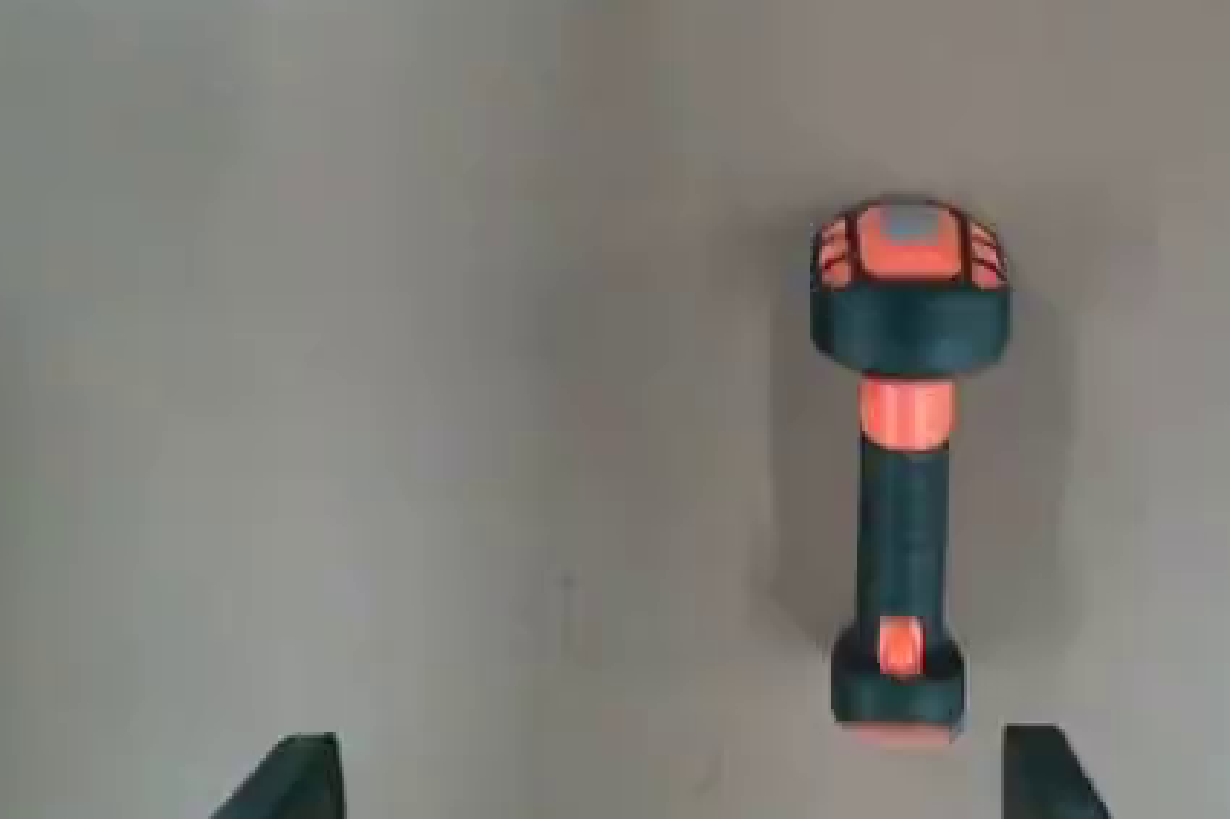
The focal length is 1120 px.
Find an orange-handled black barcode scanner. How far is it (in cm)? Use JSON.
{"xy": [910, 279], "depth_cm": 37.2}
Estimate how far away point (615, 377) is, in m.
0.47
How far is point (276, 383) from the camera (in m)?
0.49
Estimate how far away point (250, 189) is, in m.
0.49
